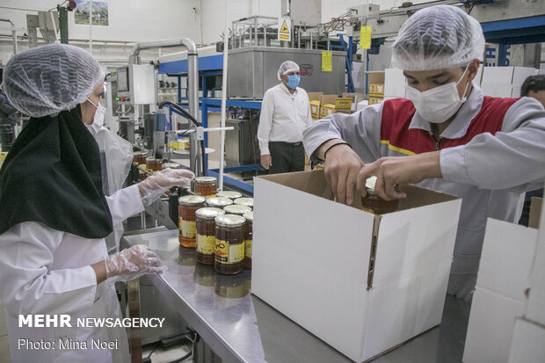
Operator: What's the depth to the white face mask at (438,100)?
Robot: 1.28 m
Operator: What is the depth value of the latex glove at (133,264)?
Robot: 1.34 m
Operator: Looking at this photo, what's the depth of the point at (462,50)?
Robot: 1.23 m
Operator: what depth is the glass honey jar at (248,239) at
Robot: 1.39 m
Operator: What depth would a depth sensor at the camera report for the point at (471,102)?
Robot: 1.30 m
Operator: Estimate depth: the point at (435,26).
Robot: 1.22 m
